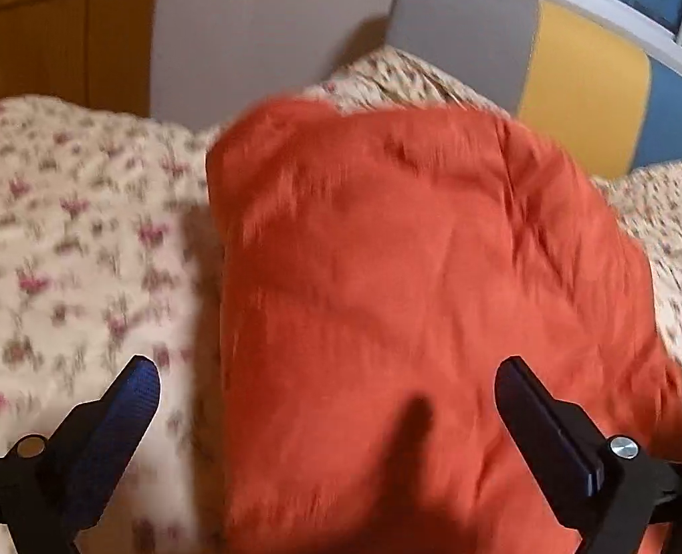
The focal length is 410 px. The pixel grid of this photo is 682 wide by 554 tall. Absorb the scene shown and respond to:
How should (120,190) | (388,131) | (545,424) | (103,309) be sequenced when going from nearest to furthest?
(545,424), (388,131), (103,309), (120,190)

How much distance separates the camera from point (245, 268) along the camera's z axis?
19.9 cm

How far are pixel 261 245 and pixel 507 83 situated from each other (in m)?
0.969

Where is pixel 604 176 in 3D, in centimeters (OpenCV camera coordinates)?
(72.2, -26.0, 94.0)

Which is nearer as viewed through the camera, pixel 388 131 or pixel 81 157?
pixel 388 131

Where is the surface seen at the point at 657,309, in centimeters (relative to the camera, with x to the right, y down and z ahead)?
(41.9, 5.1, 42.9)

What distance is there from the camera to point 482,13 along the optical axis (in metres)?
0.856

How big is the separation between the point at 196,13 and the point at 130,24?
10.22 inches

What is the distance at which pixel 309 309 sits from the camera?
0.552 feet

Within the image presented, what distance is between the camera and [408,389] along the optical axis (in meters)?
0.148

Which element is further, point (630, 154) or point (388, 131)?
point (630, 154)

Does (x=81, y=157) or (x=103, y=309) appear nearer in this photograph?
(x=103, y=309)

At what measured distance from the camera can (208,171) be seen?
27.3 centimetres

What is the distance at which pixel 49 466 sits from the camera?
61 mm

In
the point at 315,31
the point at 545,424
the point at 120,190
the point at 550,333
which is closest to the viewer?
the point at 545,424

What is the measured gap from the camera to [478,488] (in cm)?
13.0

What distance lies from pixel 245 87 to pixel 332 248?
147.1cm

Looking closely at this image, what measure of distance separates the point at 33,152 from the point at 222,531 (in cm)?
48.8

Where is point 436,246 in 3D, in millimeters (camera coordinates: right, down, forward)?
(43, -13, 182)

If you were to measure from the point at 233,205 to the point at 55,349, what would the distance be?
0.524 feet

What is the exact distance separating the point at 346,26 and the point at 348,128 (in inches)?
48.97

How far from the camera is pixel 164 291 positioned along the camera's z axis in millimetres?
292

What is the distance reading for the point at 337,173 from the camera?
0.655 ft
